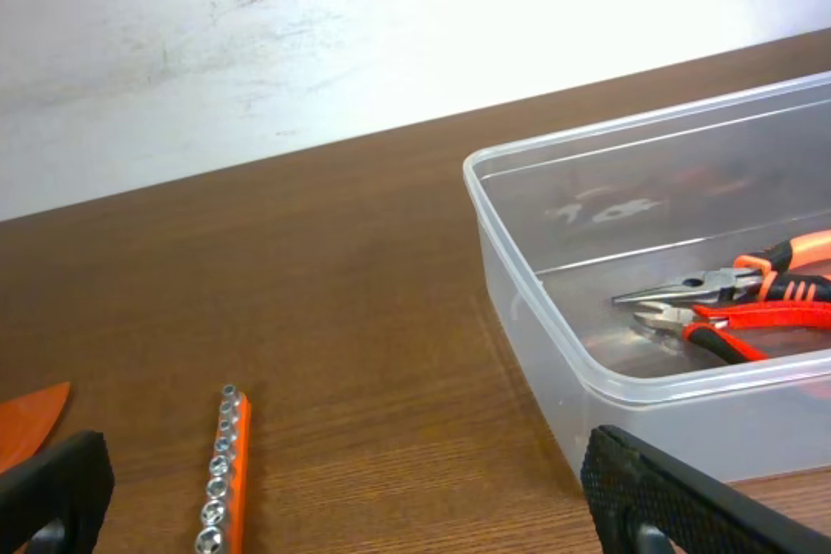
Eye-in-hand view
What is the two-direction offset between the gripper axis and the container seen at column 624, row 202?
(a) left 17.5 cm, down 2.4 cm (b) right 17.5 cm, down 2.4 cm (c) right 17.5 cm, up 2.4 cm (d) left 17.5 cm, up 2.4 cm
b
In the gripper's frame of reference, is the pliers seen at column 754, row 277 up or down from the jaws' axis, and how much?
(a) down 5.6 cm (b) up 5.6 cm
a
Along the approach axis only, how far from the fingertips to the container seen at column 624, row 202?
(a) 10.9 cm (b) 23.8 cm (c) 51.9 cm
b
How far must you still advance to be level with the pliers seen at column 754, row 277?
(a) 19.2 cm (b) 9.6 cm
a
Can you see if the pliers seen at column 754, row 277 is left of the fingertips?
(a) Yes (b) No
b
